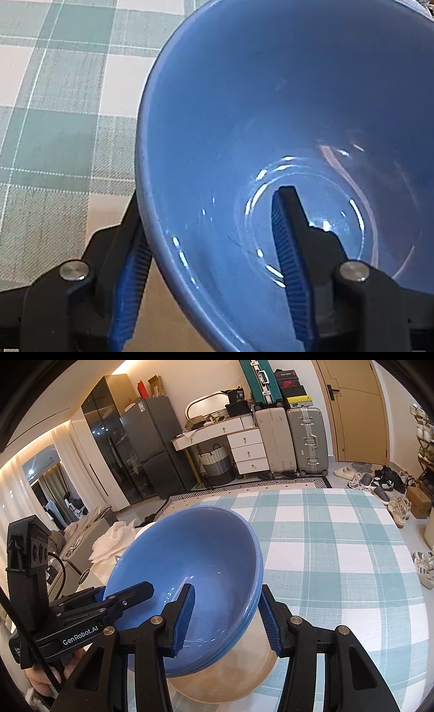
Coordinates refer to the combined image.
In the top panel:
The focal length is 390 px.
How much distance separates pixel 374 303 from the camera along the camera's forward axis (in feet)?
0.232

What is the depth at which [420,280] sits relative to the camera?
0.562ft

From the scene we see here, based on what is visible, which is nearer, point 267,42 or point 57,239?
point 267,42

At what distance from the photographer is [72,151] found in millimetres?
362

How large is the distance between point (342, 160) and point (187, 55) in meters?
0.106

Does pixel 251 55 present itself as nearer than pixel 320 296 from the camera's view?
No

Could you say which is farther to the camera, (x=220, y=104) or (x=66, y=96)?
(x=66, y=96)

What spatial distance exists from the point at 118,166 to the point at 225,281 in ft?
0.816

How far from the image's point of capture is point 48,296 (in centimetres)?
7.3

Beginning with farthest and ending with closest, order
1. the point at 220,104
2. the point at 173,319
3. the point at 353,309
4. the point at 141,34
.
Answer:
1. the point at 141,34
2. the point at 173,319
3. the point at 220,104
4. the point at 353,309

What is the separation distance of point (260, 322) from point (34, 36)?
439 millimetres

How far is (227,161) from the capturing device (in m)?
0.166

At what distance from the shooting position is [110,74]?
42.4cm

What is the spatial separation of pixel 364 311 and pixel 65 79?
410mm

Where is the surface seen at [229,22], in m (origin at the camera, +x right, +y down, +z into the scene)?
(0.005, -0.059, 0.143)

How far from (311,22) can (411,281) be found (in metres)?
0.135

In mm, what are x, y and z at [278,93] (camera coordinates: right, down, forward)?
(29, -38, 177)

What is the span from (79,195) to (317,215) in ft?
0.757

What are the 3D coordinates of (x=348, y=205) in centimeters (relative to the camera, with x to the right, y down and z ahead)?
(6.6, 1.7, 19.2)

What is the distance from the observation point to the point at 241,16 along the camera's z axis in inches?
5.78

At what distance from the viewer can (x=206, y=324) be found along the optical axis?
0.278 feet

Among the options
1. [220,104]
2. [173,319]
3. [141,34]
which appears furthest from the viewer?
[141,34]

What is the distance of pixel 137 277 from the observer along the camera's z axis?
0.092m
